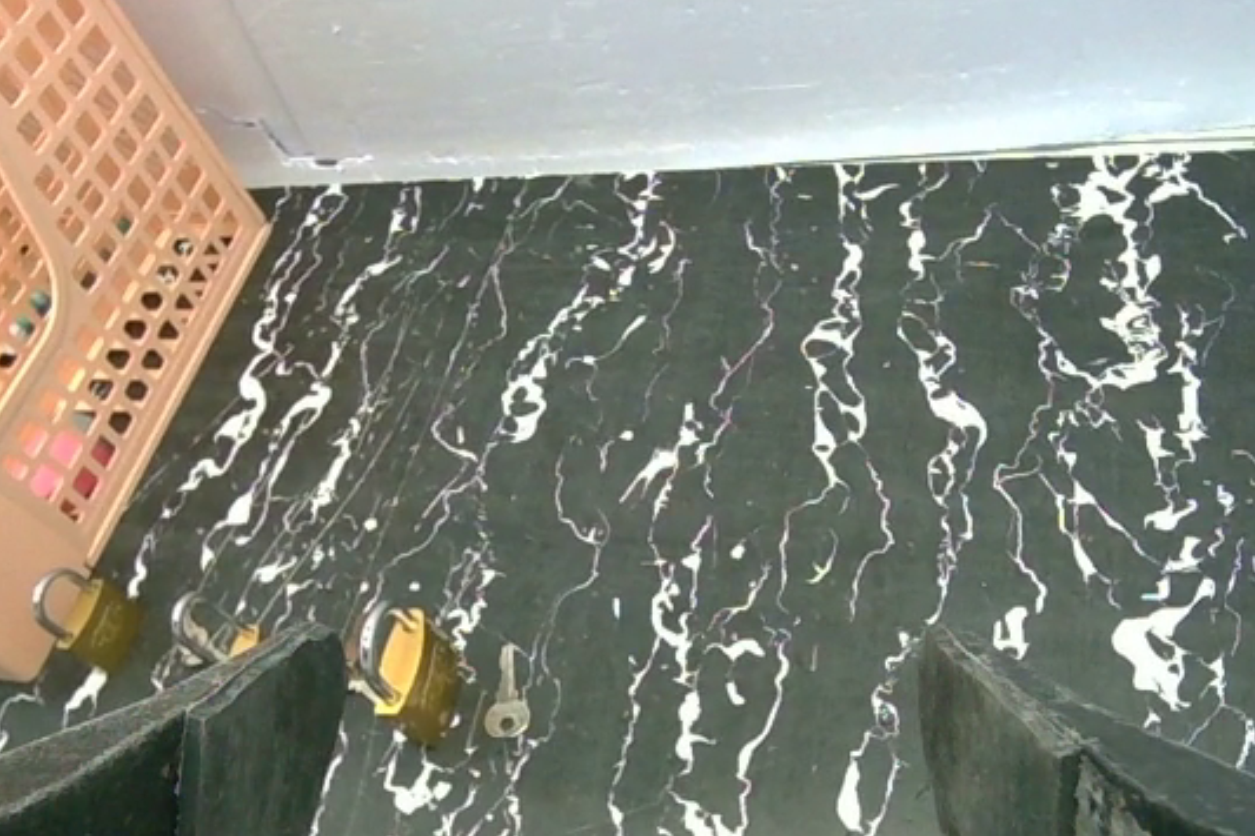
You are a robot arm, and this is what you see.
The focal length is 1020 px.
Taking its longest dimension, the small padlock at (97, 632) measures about 5.2 cm.
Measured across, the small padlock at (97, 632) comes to 3.4 cm.
